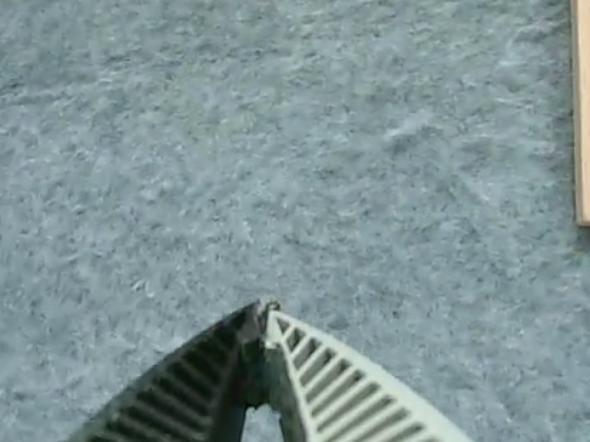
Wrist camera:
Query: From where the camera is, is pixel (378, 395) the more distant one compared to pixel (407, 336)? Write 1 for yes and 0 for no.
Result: 0
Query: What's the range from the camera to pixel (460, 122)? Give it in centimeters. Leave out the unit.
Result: 20.1
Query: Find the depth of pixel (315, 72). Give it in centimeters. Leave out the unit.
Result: 21.4
